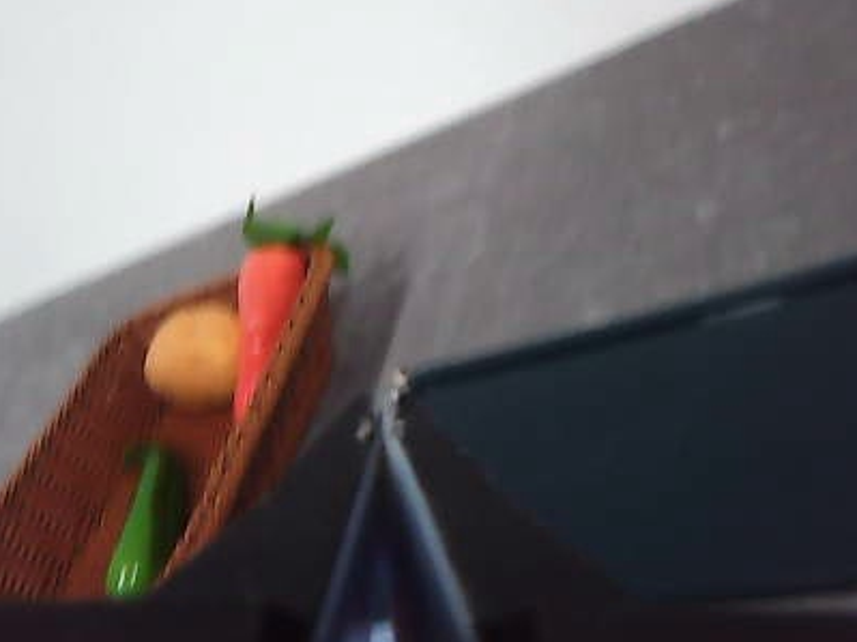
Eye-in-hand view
Sweeping your gaze down the frame from its upper edge, which would you notice first, the carrot or the pepper at (140, 524)?
the carrot
Which side of centre would the carrot appear on in a copy of this photo wrongly mirrored left-to-right once, left or right?
right
If the image were cropped to keep only x < width / 2, would the carrot be cut out?
no
